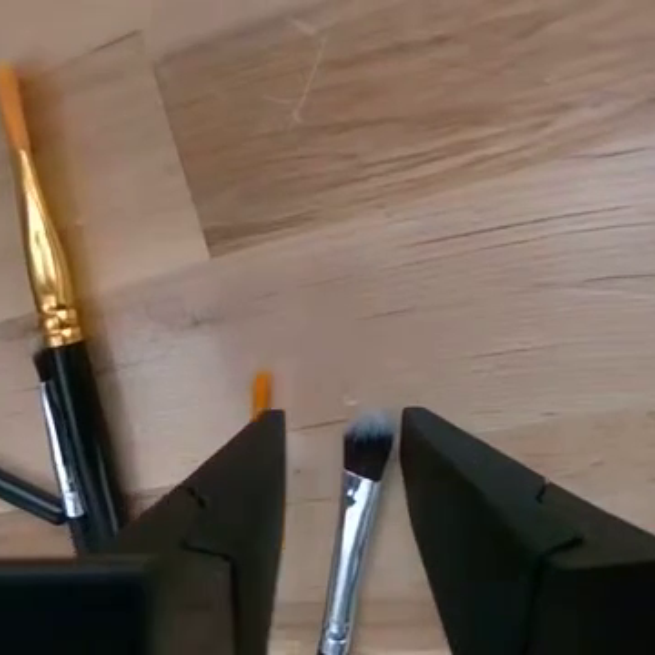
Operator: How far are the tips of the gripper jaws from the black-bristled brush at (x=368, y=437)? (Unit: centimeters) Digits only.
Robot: 0.6
